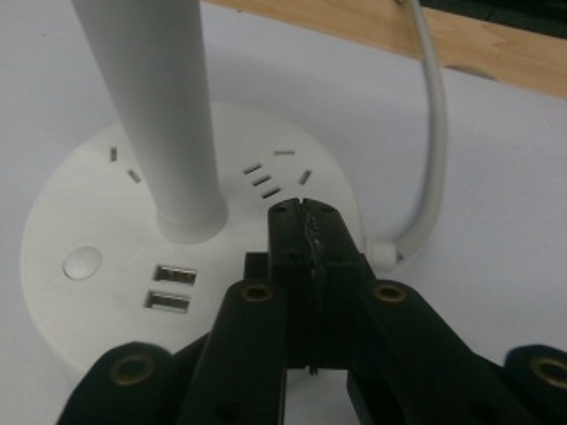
distance from camera to the straight white stem @ <153, 107> = 8.2 cm
estimated width of the round button @ <82, 262> = 1.3 cm
distance camera to the round button @ <82, 262> = 12.3 cm
